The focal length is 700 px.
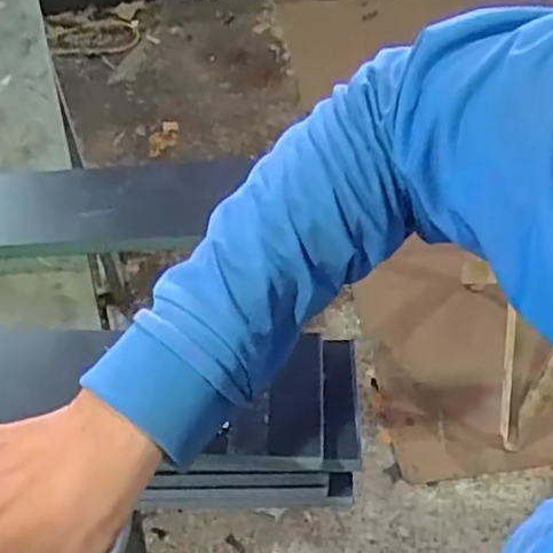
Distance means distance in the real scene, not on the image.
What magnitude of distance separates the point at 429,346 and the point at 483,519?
0.431m

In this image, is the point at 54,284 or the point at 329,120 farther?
the point at 54,284

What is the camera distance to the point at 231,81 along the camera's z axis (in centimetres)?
229.7

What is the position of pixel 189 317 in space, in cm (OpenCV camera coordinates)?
(-4.0, 2.0, 32.0)

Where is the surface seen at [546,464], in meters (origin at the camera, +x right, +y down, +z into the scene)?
(0.541, 0.379, 1.403)

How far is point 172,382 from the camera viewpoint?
312 mm

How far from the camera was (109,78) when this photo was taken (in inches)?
89.03

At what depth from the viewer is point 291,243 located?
33.7 cm

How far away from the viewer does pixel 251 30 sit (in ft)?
7.982

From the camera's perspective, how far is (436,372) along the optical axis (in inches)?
65.57

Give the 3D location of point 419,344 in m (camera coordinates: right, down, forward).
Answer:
(0.328, 0.160, 1.633)

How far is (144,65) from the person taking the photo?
7.533ft

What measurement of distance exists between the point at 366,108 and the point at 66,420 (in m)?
0.202

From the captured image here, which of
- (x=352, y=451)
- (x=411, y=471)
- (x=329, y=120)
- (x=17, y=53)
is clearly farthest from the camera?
(x=411, y=471)

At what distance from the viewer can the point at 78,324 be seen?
58.5cm

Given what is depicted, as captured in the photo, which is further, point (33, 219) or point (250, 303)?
point (33, 219)

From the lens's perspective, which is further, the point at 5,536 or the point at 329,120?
the point at 329,120

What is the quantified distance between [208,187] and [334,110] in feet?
1.045

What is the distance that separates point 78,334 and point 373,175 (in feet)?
0.729

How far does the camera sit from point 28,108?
0.754m

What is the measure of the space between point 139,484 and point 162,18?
2.420m

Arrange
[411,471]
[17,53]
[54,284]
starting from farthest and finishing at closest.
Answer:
1. [411,471]
2. [17,53]
3. [54,284]

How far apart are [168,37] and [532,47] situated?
2283mm
